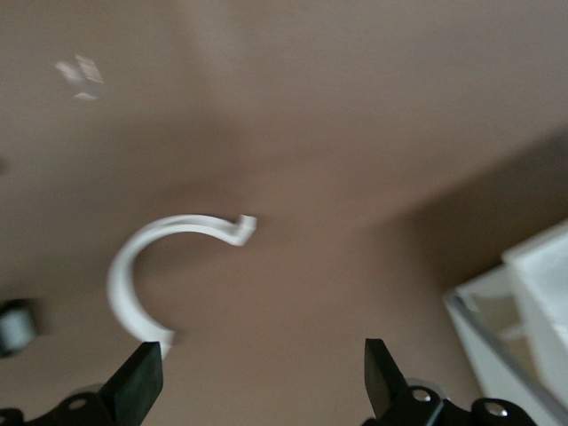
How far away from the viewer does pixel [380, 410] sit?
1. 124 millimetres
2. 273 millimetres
1
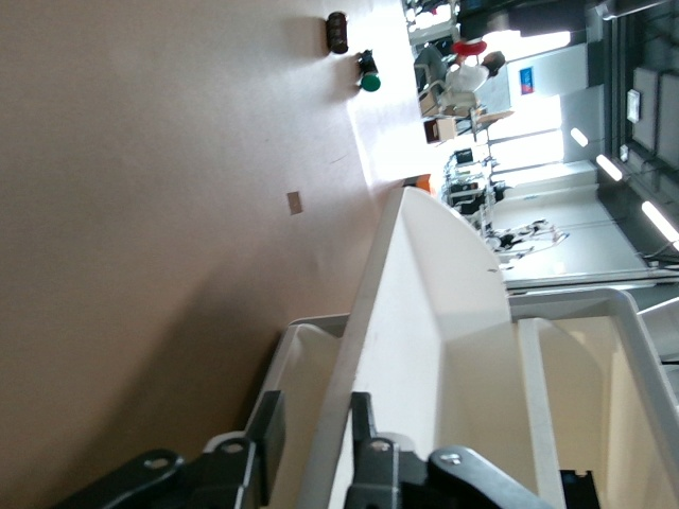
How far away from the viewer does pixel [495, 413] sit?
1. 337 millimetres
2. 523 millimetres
1
